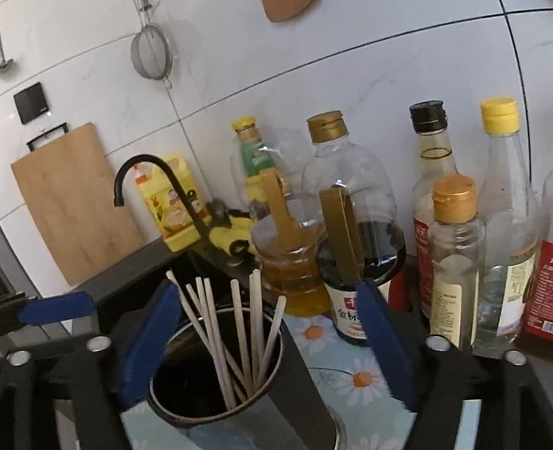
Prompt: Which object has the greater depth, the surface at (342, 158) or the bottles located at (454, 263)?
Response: The surface at (342, 158).

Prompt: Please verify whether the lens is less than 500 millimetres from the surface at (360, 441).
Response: Yep.

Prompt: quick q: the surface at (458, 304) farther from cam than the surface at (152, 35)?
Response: Nope.

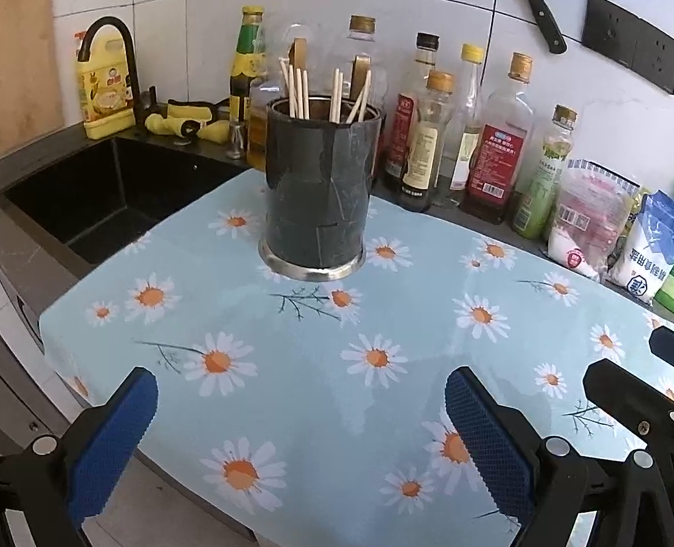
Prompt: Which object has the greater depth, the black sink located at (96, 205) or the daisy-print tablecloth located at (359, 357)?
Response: The black sink.

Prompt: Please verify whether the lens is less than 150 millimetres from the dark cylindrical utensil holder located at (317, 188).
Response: Nope.

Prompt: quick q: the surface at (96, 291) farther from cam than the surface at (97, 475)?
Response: Yep.

